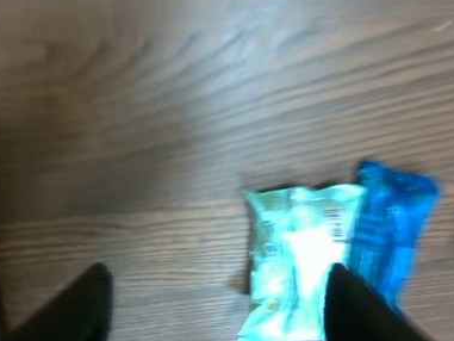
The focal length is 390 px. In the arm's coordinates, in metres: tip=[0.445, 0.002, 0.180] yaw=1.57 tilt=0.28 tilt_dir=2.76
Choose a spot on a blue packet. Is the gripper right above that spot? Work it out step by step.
Blue packet: at (399, 192)
Spot straight below the gripper: (183, 144)
Offset right in the image ≈ 0.155 m
Offset up in the image ≈ -0.034 m
Image right, in the arm's axes = (cos(yaw), sin(yaw)) = (cos(1.57), sin(1.57)) = (0.001, 1.000)
Image up, in the arm's axes = (-sin(yaw), cos(yaw)) = (-1.000, 0.001)
Move = offset right * image right + offset up * image up = 0.155 * (0.001, 1.000) + (-0.034) * (-1.000, 0.001) = (0.034, 0.155) m
Target = tip + move = (0.445, 0.002) + (0.034, 0.155) = (0.479, 0.157) m
Length of the move = sqrt(0.034^2 + 0.155^2) = 0.159 m
Lined up (within 0.02 m)? 0.159 >= 0.02, so no
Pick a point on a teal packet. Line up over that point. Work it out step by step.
Teal packet: at (304, 217)
Spot straight below the gripper: (183, 144)
Offset right in the image ≈ 0.082 m
Offset up in the image ≈ -0.047 m
Image right, in the arm's axes = (cos(yaw), sin(yaw)) = (cos(1.57), sin(1.57)) = (0.001, 1.000)
Image up, in the arm's axes = (-sin(yaw), cos(yaw)) = (-1.000, 0.001)
Move = offset right * image right + offset up * image up = 0.082 * (0.001, 1.000) + (-0.047) * (-1.000, 0.001) = (0.047, 0.082) m
Target = tip + move = (0.445, 0.002) + (0.047, 0.082) = (0.492, 0.084) m
Length of the move = sqrt(0.047^2 + 0.082^2) = 0.095 m
Already lined up (within 0.02 m)? 0.095 >= 0.02, so no
